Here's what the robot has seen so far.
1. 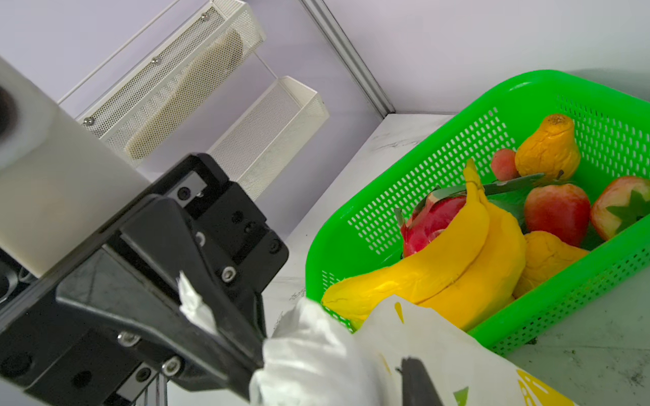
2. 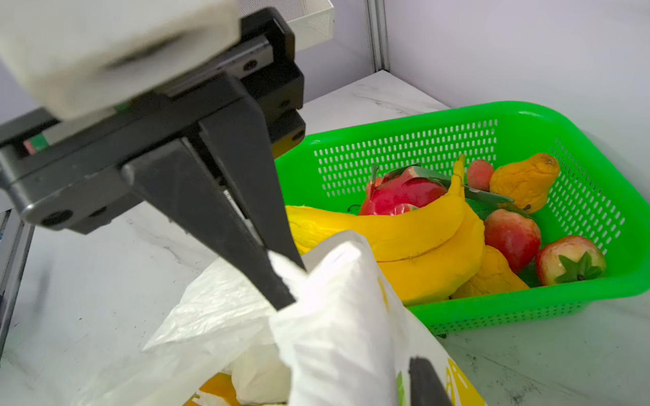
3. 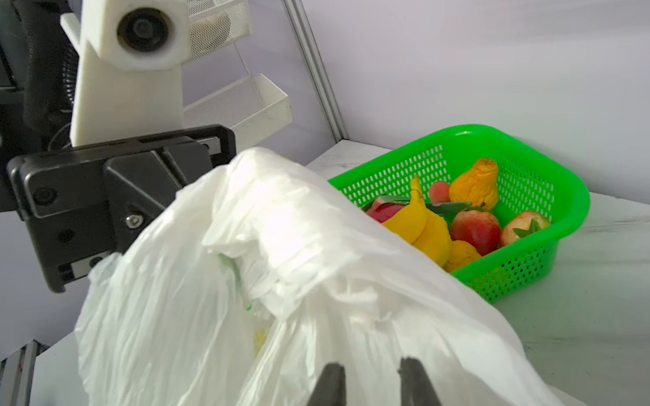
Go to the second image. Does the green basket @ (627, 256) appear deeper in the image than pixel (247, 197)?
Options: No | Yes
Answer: Yes
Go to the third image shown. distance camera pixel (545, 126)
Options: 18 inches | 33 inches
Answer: 18 inches
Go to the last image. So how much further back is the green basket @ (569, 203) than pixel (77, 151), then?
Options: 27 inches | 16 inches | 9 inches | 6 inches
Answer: 6 inches
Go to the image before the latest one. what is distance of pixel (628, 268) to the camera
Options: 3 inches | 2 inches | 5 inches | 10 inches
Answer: 10 inches
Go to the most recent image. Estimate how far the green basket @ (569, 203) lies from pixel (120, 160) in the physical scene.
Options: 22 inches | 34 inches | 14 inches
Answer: 14 inches
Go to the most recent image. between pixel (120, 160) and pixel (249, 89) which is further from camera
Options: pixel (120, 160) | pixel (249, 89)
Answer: pixel (249, 89)
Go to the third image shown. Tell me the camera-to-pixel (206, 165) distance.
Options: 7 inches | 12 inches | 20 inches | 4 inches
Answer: 7 inches
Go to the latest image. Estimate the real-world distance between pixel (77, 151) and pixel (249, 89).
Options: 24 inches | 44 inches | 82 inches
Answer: 24 inches
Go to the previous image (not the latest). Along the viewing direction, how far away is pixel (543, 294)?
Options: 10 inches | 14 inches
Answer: 10 inches
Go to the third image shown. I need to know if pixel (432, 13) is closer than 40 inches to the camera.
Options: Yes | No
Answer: Yes
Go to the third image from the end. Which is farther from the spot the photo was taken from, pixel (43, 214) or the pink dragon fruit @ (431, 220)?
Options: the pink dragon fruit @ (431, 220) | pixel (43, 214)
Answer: the pink dragon fruit @ (431, 220)
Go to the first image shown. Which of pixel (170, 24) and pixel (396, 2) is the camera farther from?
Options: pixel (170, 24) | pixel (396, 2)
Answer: pixel (170, 24)
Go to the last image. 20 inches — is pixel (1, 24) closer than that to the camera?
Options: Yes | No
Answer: Yes
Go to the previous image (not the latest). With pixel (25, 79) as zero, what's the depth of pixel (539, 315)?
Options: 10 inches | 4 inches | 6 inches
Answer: 10 inches
